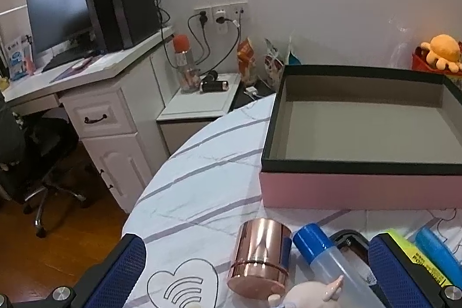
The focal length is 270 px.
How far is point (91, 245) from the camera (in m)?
1.07
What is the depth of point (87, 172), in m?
1.49
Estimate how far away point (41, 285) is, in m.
0.88
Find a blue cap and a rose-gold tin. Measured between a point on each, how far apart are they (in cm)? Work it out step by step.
Blue cap: pixel (310, 240), depth ≈ 19.5 cm
Rose-gold tin: pixel (257, 273), depth ≈ 17.2 cm
Gap in the image plane ≈ 4.4 cm
Depth gap = 19.5 − 17.2 = 2.3 cm
Distance = √(gap in the image plane² + depth gap²) = √(4.4² + 2.3²) = 5.0 cm
